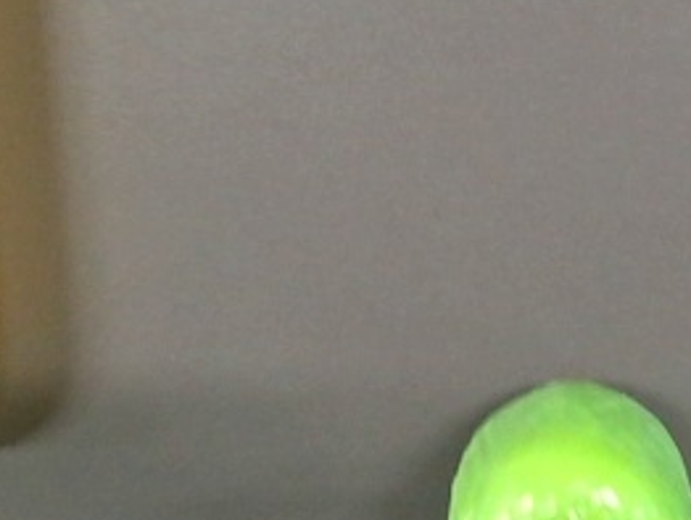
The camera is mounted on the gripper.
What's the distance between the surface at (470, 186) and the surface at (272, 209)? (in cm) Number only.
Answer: 6.4
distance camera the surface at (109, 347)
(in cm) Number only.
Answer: 35.1
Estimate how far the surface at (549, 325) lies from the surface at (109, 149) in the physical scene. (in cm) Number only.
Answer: 15.2
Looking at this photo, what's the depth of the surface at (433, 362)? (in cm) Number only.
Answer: 33.1
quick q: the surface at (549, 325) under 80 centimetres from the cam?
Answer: Yep
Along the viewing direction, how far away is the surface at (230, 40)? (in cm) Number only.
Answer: 32.8
